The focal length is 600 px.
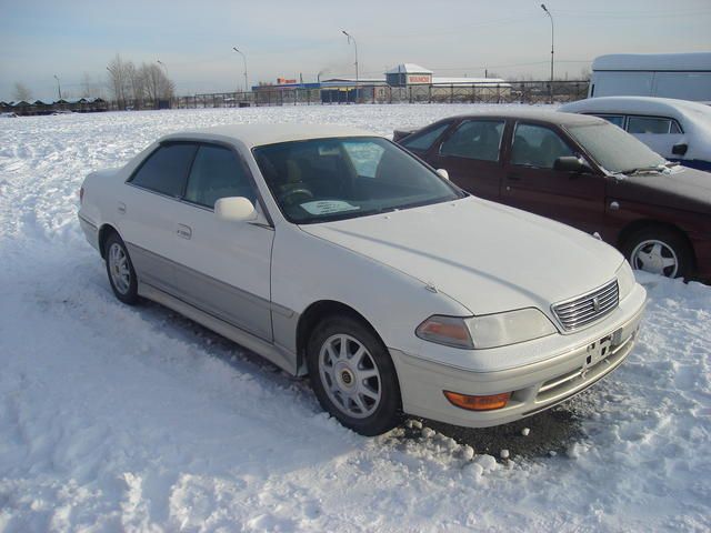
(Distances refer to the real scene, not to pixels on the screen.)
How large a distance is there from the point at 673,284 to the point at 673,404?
2.03m

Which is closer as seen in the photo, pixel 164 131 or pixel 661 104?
pixel 661 104

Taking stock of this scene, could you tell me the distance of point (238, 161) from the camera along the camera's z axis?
12.8 ft

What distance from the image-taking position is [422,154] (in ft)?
23.7

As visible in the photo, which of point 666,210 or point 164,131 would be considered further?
point 164,131

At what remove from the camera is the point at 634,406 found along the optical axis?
341cm

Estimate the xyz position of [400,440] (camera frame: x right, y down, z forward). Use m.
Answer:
(0.24, 0.92, 3.18)

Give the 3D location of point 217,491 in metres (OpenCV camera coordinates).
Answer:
(-0.63, 1.02, 2.71)

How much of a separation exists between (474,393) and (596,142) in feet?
14.2

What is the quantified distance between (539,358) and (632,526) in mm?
777

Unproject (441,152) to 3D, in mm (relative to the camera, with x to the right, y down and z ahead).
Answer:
(1024, -1354, 7102)

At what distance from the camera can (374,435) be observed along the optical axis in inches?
124

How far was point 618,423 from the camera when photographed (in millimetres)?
3258

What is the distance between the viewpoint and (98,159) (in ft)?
42.5

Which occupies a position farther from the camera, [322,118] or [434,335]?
[322,118]

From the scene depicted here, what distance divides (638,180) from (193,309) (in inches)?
164

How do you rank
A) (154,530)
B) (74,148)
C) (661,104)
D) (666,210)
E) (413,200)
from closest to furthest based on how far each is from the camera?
(154,530) < (413,200) < (666,210) < (661,104) < (74,148)

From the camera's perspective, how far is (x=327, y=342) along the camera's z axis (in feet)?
10.5

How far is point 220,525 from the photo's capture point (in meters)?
2.50

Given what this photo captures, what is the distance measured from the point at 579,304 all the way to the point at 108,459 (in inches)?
96.1

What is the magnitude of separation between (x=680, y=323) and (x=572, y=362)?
82.8 inches

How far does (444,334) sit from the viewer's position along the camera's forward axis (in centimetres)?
273

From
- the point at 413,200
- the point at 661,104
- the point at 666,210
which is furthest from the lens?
the point at 661,104
